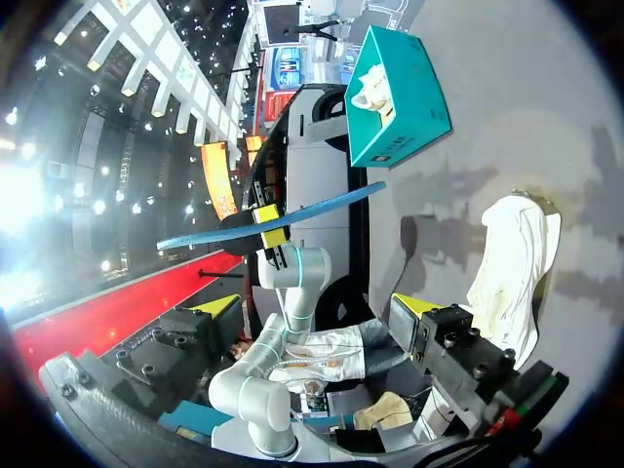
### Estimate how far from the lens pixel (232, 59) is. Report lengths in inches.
The camera is 218.4 inches from pixel (232, 59).

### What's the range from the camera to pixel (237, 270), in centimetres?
I'd say 703.7 centimetres.

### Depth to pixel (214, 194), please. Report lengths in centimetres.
Roughly 611.5 centimetres.

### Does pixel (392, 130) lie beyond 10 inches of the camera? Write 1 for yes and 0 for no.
1

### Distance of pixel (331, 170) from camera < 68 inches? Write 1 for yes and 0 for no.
0

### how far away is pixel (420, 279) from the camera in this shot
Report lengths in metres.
I'd estimate 0.501 metres.

